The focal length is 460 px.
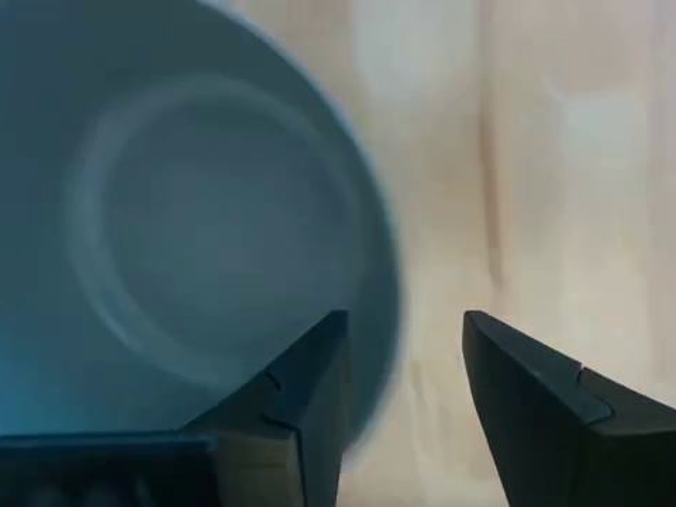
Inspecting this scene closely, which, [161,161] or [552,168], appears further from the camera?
[161,161]

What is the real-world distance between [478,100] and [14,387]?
0.638 ft

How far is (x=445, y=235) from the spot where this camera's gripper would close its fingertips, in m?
0.076

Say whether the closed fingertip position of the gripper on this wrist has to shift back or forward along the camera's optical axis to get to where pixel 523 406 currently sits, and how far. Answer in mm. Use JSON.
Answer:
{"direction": "back", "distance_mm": 33}

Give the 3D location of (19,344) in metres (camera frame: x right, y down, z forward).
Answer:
(-0.117, 0.034, 0.177)

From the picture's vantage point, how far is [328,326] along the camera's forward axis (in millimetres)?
94

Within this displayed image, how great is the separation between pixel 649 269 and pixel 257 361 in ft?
0.520

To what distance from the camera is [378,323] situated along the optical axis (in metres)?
0.186

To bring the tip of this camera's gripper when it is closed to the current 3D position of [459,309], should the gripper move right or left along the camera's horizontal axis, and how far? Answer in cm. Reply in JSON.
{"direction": "right", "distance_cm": 3.1}

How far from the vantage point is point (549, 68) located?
0.482 feet

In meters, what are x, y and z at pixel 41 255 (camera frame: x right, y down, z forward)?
(-0.113, 0.001, 0.184)

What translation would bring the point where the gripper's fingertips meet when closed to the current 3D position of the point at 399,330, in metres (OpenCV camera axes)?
(0.007, 0.014, 0.083)

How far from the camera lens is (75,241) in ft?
0.629

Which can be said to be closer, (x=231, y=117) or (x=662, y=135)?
(x=662, y=135)

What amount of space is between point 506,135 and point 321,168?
0.068 metres

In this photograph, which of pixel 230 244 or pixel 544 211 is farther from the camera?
pixel 230 244

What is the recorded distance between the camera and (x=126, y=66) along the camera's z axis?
0.163 meters

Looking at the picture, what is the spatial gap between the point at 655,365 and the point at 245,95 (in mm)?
186

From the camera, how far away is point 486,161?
0.532 ft

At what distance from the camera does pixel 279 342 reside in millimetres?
195

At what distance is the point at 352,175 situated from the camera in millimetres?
171

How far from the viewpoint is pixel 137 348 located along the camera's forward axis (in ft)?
0.658

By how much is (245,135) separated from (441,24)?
0.265 ft

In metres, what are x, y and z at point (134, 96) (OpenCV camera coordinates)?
(-0.074, -0.057, 0.172)

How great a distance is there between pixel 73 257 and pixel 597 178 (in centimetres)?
20.3
